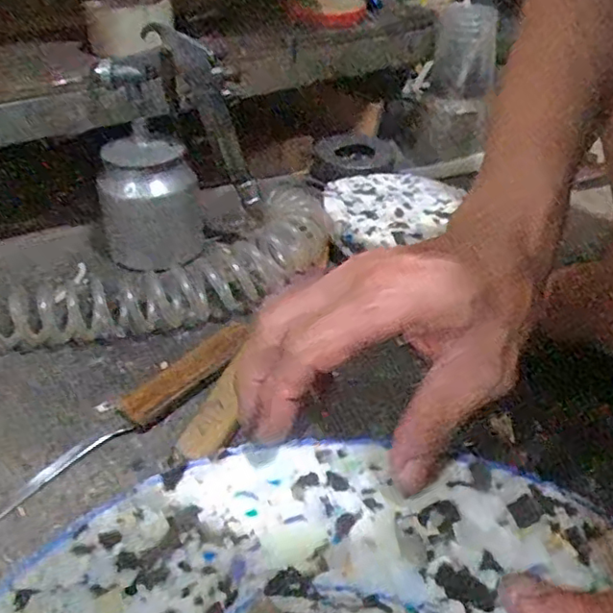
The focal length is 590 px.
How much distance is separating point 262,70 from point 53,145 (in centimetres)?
24.4

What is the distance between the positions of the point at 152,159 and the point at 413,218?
273 millimetres

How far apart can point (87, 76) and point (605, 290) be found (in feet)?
1.62

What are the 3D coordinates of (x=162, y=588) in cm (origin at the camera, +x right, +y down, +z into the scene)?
(-5.2, 10.2, 21.5)

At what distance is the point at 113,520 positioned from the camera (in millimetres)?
236

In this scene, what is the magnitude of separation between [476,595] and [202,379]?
319mm

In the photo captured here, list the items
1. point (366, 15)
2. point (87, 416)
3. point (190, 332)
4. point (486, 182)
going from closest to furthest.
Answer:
point (486, 182) → point (87, 416) → point (190, 332) → point (366, 15)

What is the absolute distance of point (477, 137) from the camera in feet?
2.61

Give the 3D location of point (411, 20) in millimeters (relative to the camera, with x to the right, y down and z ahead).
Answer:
(134, -365, 760)

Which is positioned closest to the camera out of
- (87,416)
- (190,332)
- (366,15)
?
(87,416)

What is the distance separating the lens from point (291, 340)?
23.5cm

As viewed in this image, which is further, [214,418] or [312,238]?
[312,238]

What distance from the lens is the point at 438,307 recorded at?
0.23 meters

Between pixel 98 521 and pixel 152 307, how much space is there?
0.34 m

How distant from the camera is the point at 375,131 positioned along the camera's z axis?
84.7cm

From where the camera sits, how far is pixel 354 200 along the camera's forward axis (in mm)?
658

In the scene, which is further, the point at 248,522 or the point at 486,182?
the point at 486,182

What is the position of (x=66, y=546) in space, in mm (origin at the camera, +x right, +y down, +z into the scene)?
(-91, 91, 226)

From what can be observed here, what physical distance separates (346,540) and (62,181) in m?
0.57

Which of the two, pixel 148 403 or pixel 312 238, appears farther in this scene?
pixel 312 238

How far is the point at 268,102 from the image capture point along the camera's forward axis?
0.72 metres

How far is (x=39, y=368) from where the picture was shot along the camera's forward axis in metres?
0.52

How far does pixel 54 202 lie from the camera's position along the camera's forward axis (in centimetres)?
68.8
